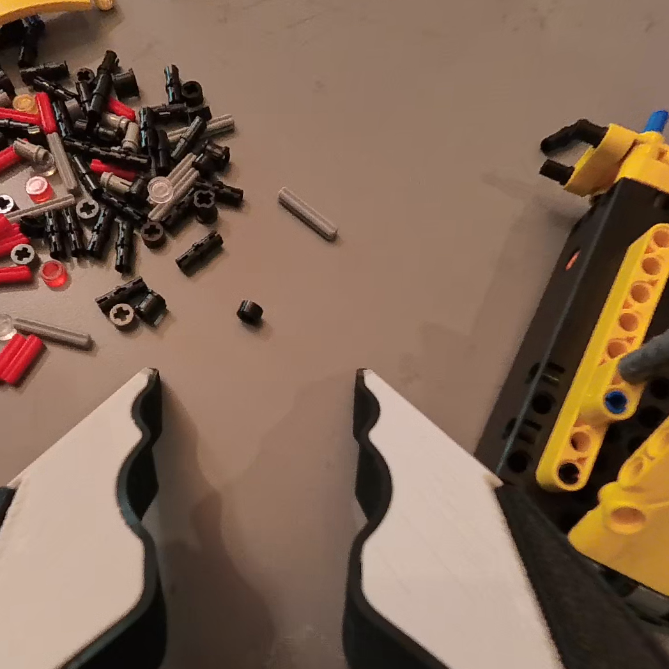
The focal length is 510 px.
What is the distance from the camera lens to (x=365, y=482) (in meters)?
0.105

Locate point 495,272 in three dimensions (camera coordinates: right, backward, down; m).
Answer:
(0.049, -0.181, -0.017)

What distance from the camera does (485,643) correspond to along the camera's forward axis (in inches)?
2.51

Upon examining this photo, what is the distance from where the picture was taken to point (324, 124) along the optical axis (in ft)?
0.649

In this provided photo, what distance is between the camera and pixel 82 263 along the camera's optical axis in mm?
162

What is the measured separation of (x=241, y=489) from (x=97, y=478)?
0.059 m

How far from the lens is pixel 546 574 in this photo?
76mm

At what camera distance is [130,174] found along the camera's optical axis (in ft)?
0.579

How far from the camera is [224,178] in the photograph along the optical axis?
18.3 cm

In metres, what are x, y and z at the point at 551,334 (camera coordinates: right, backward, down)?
(0.053, -0.142, 0.002)

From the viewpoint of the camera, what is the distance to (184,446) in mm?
142

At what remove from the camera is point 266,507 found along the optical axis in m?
0.138

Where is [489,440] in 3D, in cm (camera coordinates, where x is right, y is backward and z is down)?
(4.1, -14.7, 3.1)
